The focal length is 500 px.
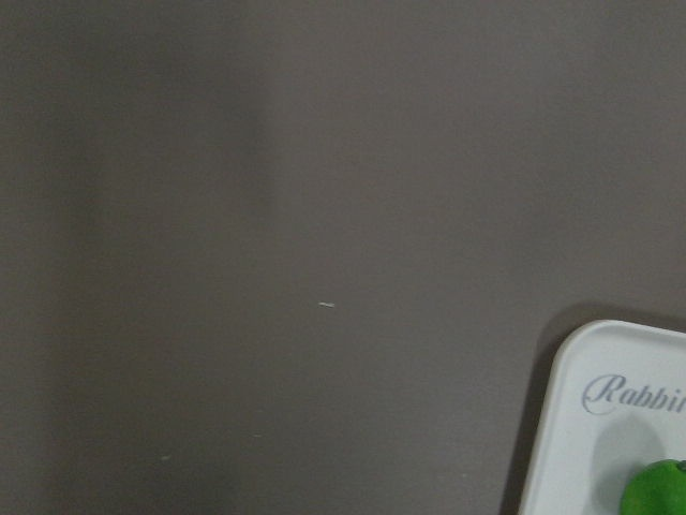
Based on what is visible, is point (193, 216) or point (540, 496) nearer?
point (193, 216)

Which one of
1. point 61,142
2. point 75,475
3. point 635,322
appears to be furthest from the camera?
point 635,322

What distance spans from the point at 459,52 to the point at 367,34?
0.053 m

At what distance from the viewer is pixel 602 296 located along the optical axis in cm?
30.9

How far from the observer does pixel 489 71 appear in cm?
28.3

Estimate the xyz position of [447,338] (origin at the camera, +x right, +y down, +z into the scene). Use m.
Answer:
(0.063, 0.047, 0.300)

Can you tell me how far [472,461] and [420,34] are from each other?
25.6cm

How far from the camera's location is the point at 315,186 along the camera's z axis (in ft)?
0.915

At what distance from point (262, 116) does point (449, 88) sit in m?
0.106

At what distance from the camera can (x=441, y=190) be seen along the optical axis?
0.288 m

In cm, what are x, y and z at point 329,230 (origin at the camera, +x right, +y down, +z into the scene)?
(-0.8, -1.7, 28.3)

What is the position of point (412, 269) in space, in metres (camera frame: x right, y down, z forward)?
(0.040, 0.005, 0.292)

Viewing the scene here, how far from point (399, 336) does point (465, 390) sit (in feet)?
0.180

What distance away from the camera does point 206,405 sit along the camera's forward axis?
288 mm

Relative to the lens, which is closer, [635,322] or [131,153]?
[131,153]

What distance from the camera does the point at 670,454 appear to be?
0.328 meters

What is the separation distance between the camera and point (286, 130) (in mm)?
273

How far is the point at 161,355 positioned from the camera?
11.09 inches

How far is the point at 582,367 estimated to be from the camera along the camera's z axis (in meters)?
0.312

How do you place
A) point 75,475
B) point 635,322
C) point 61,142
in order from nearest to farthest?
point 61,142
point 75,475
point 635,322

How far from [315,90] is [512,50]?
0.377ft

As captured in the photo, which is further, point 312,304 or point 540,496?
point 540,496

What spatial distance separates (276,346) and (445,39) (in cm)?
19.8
